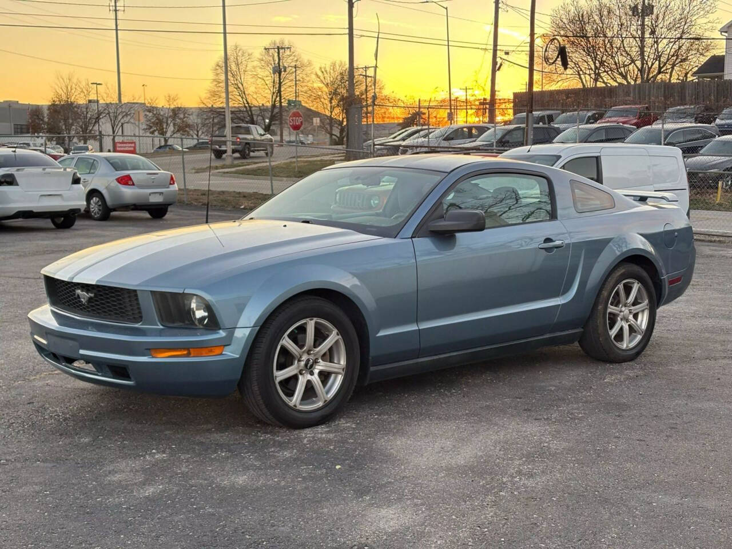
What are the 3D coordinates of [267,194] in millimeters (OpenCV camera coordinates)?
(-2756, -2245, 25250)

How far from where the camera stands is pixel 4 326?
7863 mm

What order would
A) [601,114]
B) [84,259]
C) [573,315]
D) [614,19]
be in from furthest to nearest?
[614,19]
[601,114]
[573,315]
[84,259]

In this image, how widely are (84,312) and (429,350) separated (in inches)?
80.0

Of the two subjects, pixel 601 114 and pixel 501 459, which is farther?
pixel 601 114

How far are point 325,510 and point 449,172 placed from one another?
2663 mm

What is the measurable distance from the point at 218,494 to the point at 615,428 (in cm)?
231

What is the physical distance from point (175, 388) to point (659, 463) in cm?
250

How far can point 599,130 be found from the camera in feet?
90.5

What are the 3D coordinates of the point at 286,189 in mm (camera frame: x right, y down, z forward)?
(-583, -625, 6652)

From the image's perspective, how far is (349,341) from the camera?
5.13 metres

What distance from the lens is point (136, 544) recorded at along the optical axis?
3.57 meters

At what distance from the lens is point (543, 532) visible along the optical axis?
3.71m

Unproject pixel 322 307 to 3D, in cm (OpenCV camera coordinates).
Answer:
(-24, 19, 500)

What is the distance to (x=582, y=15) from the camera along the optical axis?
207 feet

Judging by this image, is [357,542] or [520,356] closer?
[357,542]

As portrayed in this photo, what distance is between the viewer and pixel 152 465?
4473 millimetres

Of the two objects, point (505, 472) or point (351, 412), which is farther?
point (351, 412)

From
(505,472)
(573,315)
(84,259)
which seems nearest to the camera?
(505,472)

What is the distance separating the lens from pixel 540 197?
6.31 m

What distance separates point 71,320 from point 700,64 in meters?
65.8

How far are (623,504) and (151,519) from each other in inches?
80.7

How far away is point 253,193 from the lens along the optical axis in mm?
25625
